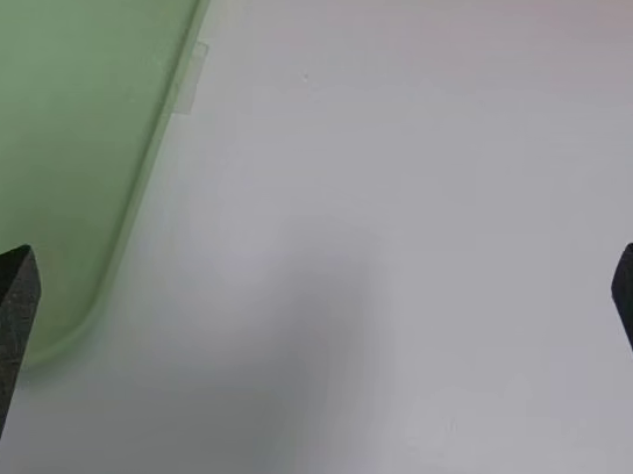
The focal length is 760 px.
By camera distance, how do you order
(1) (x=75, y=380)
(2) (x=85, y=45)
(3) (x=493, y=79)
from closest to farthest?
(1) (x=75, y=380)
(2) (x=85, y=45)
(3) (x=493, y=79)

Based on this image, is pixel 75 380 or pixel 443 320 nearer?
pixel 75 380

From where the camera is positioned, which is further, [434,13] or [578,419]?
[434,13]

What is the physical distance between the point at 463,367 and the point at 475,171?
7.5 centimetres

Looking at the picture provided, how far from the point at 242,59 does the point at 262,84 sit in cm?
1.2

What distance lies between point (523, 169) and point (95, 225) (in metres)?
0.16

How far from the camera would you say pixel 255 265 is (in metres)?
0.26

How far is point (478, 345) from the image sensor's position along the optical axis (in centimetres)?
26.0

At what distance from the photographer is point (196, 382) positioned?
9.37 inches

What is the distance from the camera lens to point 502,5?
317 mm

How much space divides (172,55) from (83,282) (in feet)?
0.30

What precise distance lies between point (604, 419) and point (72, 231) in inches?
7.47

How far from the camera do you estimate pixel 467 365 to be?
0.26m

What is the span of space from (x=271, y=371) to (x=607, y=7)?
0.681 ft

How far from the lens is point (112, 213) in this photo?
0.25 meters

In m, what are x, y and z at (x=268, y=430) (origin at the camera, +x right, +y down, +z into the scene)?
(-0.016, 0.062, 0.236)

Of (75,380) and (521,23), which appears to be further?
(521,23)

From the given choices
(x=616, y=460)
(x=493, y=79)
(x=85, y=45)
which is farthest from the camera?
(x=493, y=79)

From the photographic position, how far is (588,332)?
26.9 cm

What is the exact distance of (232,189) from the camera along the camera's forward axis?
26.6cm

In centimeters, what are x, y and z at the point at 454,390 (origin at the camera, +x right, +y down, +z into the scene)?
(4.5, 5.2, 25.2)

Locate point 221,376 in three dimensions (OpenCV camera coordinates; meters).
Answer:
(-0.031, 0.046, 0.240)

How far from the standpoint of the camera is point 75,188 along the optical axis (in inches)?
10.02
